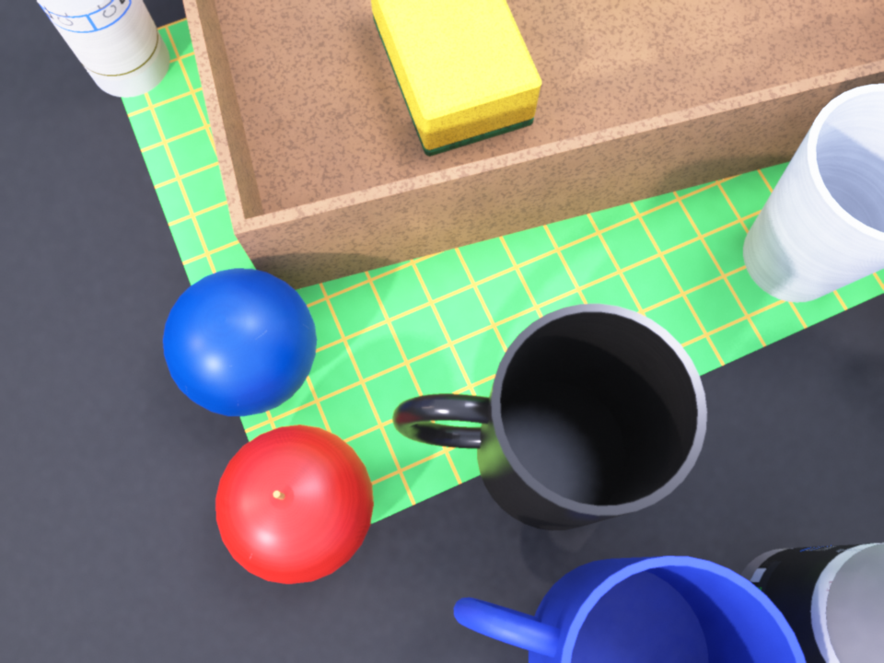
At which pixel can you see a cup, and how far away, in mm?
[804,215], 317 mm

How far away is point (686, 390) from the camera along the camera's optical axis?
26.9 cm

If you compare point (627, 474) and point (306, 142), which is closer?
point (627, 474)

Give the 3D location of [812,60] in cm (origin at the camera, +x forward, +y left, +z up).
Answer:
(42.6, -20.5, 15.0)

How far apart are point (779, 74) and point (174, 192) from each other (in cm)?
33.4

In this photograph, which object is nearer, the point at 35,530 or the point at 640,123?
the point at 640,123

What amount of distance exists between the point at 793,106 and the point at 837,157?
32mm

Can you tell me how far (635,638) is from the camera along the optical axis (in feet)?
1.111

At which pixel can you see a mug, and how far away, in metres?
(576, 418), 0.367 metres

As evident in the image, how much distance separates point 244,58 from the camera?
427 mm

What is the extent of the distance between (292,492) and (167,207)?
18.5 cm

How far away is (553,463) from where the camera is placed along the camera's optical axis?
36.0 cm

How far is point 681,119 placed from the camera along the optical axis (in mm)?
333

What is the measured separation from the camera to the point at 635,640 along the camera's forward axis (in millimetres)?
338

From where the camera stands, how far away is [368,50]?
428mm

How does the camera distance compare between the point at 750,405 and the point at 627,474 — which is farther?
the point at 750,405

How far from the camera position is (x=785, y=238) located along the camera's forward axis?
1.120ft

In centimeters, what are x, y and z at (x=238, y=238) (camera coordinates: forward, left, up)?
(32.1, 8.5, 3.9)

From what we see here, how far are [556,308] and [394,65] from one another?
0.156 metres
